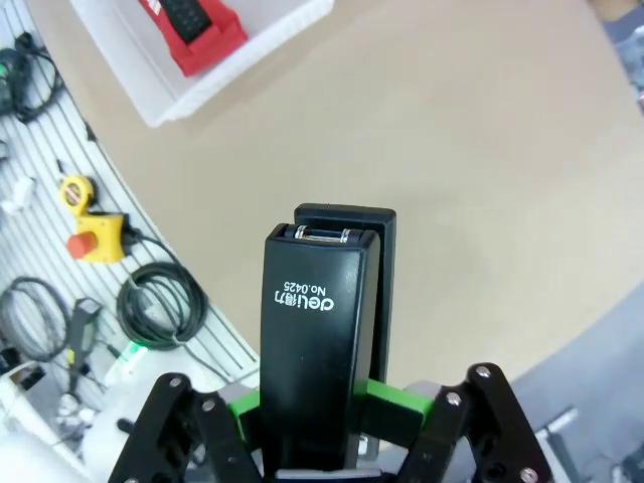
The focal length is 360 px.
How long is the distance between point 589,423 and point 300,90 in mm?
2263

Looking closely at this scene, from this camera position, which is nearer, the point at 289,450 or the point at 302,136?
the point at 289,450

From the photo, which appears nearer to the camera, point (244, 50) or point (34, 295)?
point (244, 50)

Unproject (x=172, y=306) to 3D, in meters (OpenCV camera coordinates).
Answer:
(-0.244, 0.095, 0.556)

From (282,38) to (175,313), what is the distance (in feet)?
1.450

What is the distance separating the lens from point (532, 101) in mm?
333

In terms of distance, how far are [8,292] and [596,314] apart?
42.42 inches

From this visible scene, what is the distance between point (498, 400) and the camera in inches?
3.64

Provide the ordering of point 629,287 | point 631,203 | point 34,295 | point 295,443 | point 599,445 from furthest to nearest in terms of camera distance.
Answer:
point 599,445, point 34,295, point 629,287, point 631,203, point 295,443

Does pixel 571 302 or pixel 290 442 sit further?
pixel 571 302

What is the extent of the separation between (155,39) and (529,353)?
0.603 m

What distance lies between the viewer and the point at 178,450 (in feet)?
0.299

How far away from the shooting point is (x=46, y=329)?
0.608 metres

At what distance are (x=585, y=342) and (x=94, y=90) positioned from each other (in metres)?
1.952

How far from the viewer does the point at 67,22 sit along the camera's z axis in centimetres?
32.7

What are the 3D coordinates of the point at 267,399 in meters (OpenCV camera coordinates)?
(-0.015, 0.042, 0.095)

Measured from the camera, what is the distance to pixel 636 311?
1.325 metres

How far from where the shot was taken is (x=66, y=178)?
18.97 inches

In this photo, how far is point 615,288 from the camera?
387 mm

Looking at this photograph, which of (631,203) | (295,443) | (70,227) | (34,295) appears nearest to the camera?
(295,443)

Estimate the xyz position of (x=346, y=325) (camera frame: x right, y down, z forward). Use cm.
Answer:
(0.6, 1.8, 8.5)

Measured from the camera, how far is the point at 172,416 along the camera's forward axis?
9.4 centimetres

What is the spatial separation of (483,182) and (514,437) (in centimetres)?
33.5
